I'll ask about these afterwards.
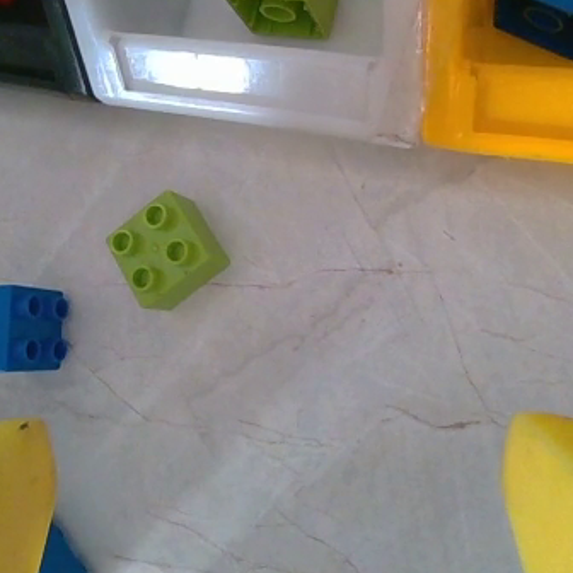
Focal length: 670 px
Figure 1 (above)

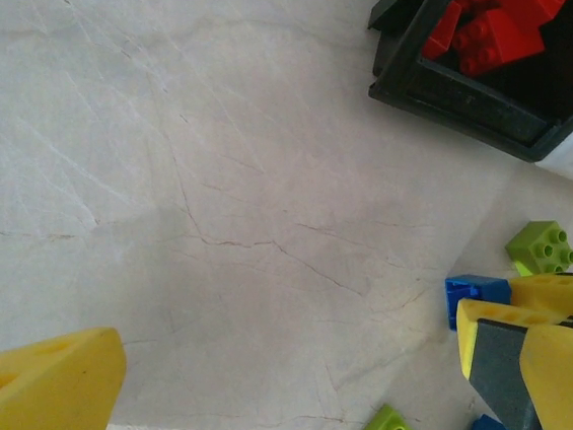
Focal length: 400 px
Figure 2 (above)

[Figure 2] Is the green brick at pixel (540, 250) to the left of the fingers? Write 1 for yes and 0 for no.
0
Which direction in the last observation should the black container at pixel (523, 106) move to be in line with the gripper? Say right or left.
Left.
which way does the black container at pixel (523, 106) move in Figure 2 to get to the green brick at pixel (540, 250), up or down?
Down.
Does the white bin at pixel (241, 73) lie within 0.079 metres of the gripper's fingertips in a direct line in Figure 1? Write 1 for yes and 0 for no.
0
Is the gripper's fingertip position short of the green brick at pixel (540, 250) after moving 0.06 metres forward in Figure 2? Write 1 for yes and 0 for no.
1
